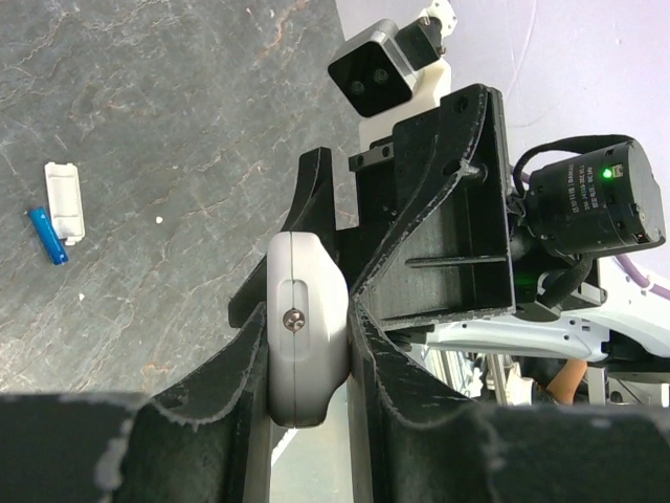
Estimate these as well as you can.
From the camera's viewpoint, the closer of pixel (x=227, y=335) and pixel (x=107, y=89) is pixel (x=107, y=89).
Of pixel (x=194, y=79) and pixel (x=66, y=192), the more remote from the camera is pixel (x=194, y=79).
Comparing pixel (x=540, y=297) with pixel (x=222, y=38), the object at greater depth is pixel (x=222, y=38).
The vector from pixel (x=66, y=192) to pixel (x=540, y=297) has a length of 13.9 in.
